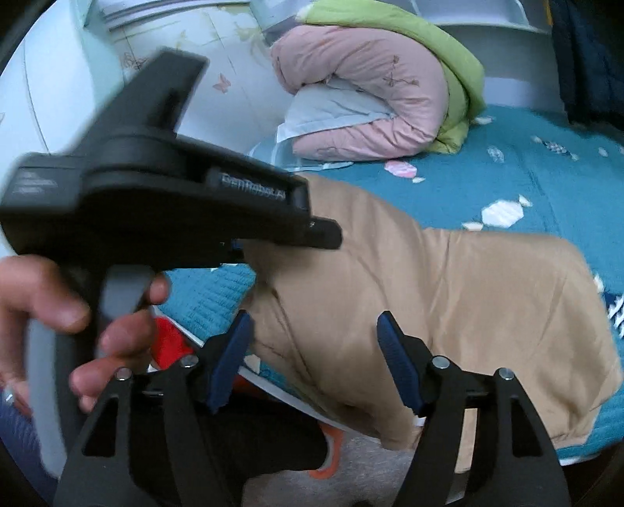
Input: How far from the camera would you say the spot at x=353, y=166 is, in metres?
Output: 0.605 metres or so.
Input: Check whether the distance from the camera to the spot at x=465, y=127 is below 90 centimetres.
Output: yes
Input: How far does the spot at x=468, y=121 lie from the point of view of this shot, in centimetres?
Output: It's 54.6 centimetres away.
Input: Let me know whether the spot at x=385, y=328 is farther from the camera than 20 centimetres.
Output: no
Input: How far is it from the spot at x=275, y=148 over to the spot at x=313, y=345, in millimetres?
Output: roughly 749 millimetres
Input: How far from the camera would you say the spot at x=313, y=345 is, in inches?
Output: Close to 5.3 inches.
